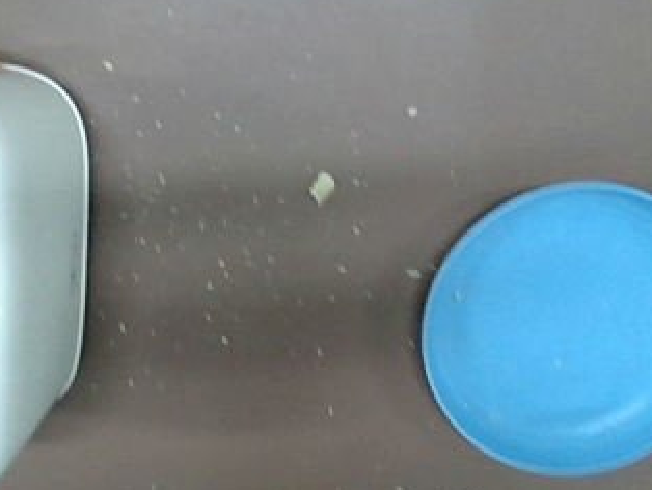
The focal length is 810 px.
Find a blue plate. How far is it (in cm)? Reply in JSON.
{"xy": [576, 322], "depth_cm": 53.4}
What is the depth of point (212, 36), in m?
0.509
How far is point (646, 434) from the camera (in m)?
0.535
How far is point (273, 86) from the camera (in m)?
0.514
